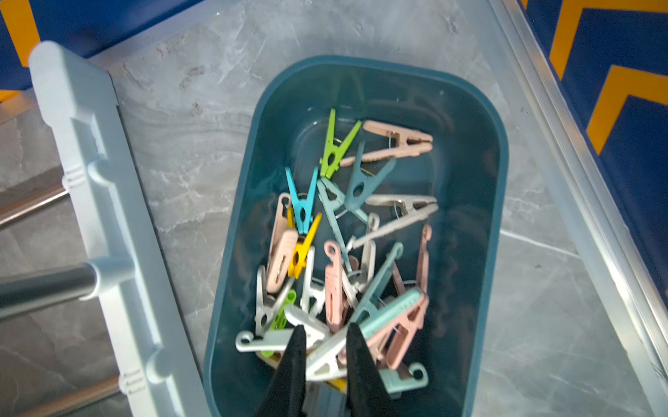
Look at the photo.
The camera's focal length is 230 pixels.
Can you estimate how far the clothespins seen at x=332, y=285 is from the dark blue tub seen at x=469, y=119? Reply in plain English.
~14.8 cm

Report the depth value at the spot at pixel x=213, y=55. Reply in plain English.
23.7 cm.

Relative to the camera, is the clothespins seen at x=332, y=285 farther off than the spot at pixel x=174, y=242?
No.

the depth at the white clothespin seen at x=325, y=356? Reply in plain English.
Estimated at 17.8 cm.

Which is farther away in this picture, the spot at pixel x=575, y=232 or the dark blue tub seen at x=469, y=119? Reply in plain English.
Looks like the spot at pixel x=575, y=232.

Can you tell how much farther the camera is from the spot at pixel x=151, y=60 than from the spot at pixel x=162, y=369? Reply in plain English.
5.5 cm.

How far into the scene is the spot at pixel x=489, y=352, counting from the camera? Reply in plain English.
20.0 cm from the camera.

